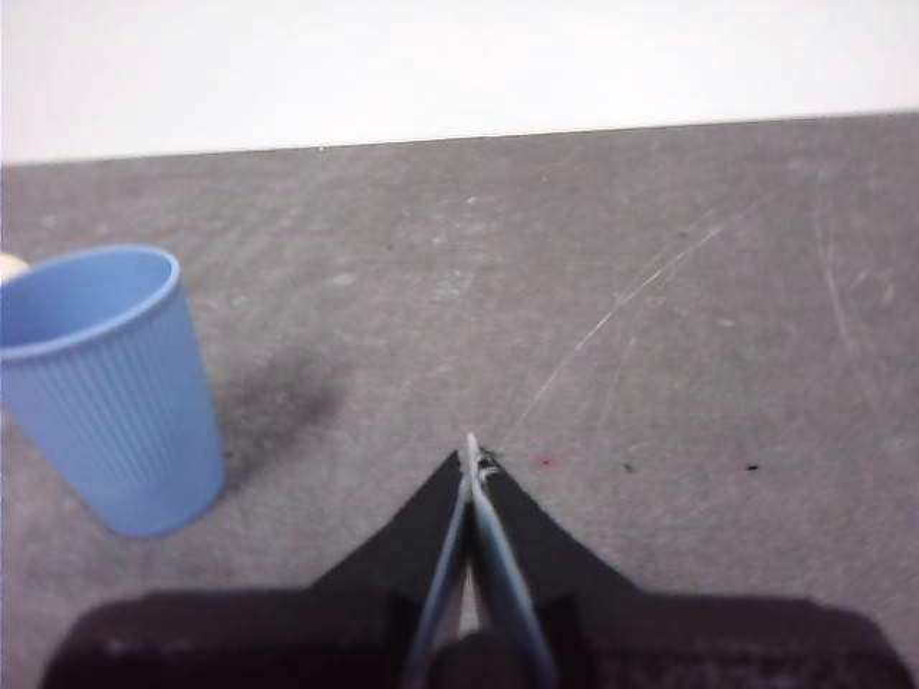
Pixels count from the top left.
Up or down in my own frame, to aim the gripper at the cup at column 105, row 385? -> Down.
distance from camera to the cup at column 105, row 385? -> Approximately 233mm.
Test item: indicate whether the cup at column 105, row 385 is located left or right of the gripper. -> Left.
